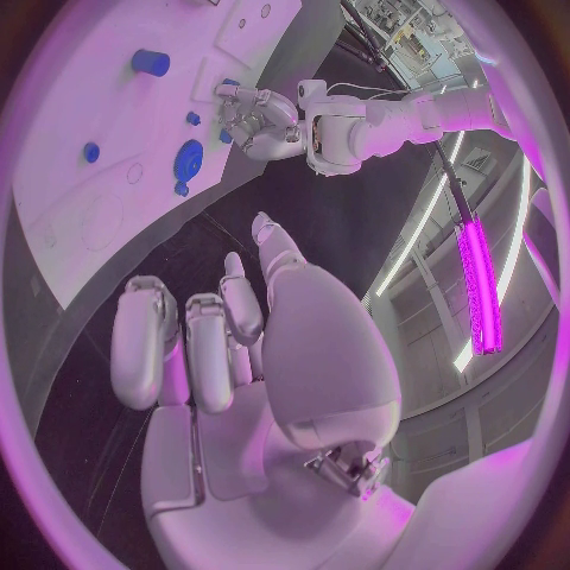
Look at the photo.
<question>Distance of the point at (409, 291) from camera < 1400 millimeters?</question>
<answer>Nope.</answer>
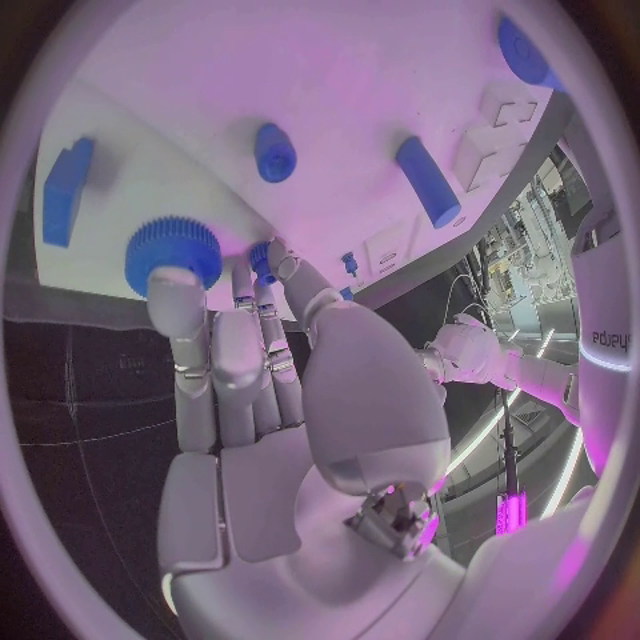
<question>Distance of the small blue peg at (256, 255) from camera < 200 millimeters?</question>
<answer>Yep.</answer>
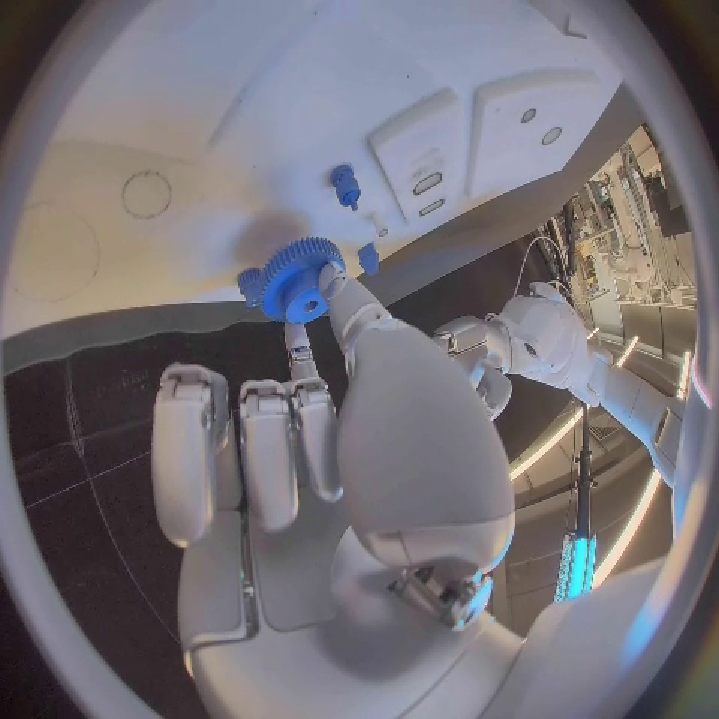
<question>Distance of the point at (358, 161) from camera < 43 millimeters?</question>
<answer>Nope.</answer>
